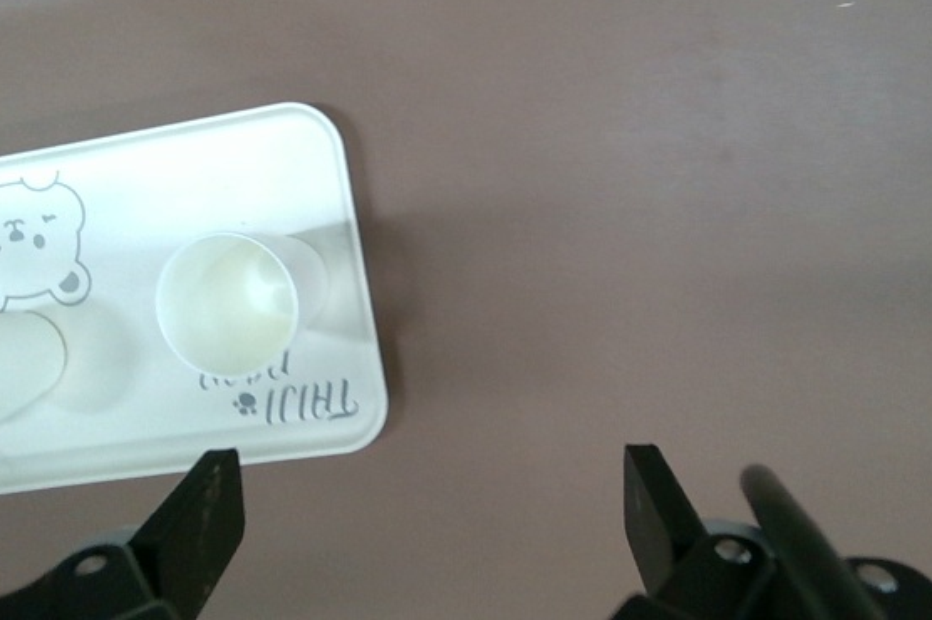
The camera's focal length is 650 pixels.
Quick one: gripper-relative move to the tray at 222,178, all three components? Use a full sentence.
The hand-frame displacement from the fingertips to the tray at 222,178 is 148 mm left, 57 mm up and 257 mm forward.

